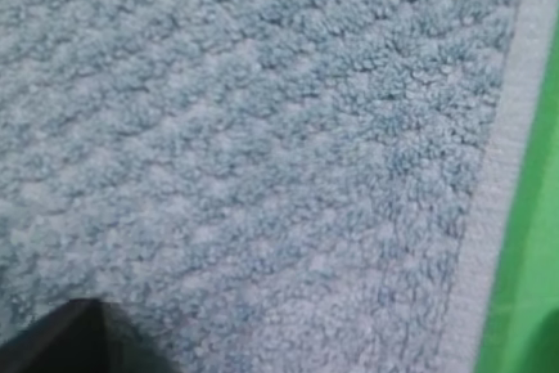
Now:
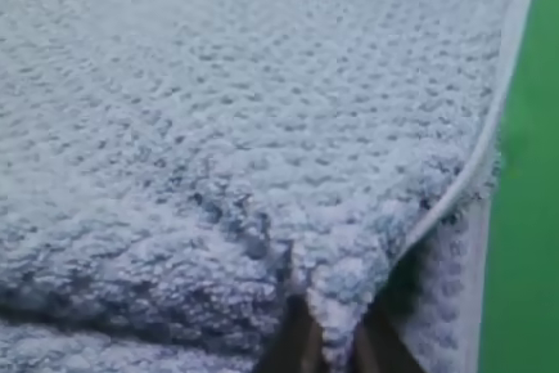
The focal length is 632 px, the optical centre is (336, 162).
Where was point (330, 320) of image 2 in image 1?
moved
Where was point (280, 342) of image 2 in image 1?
on the gripper
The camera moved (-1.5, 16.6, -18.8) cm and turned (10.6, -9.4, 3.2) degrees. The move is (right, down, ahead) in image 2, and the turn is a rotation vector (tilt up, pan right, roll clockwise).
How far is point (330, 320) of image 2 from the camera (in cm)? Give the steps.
Match in image 1: it moved, so can't triangulate
Depth by eye ~ 10.4 cm
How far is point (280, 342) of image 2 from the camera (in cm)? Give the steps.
Match in image 1: it moves with the camera, so can't triangulate
Depth by eye ~ 9.8 cm
